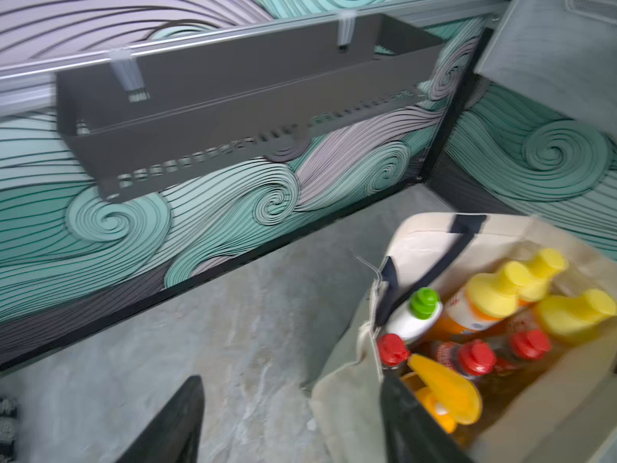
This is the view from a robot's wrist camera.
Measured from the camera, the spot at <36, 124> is 27 cm away.
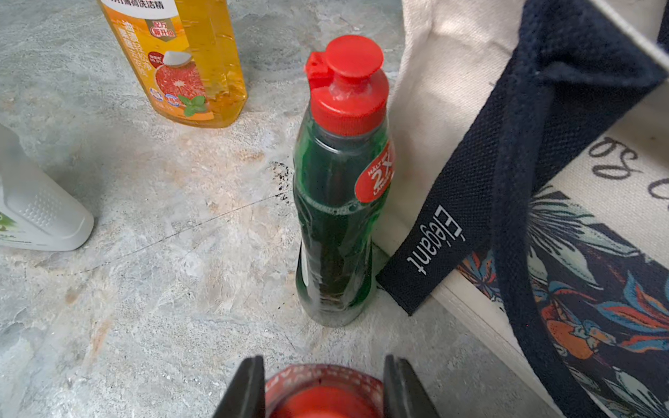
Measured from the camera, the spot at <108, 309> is 28 cm away.
